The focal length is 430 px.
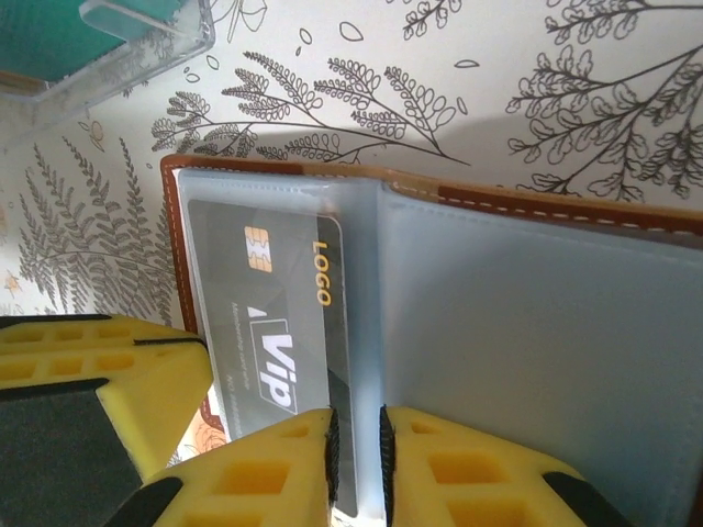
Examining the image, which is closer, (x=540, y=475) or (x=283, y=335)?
(x=540, y=475)

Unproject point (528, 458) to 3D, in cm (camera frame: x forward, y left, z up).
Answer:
(6.7, -2.7, -3.1)

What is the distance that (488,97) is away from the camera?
0.086m

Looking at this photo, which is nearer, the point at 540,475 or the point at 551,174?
the point at 540,475

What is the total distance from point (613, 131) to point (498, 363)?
46 millimetres

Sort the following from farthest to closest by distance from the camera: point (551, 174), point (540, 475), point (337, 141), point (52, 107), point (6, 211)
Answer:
point (6, 211), point (52, 107), point (337, 141), point (551, 174), point (540, 475)

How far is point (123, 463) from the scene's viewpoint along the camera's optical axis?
4.59 inches

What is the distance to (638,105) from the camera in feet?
0.240

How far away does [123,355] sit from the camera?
0.417 ft

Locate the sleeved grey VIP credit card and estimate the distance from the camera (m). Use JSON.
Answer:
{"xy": [276, 318], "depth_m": 0.110}

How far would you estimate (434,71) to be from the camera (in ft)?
0.296

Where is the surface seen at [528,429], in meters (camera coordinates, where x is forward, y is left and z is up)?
(0.073, -0.030, -0.029)

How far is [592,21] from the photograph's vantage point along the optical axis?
74 mm

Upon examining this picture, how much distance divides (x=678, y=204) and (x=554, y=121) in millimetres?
26

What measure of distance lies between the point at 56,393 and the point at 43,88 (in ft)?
0.457

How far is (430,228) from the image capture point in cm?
7.5

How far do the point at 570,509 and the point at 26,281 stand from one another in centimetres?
28.6

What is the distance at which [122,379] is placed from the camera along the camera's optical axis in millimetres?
115
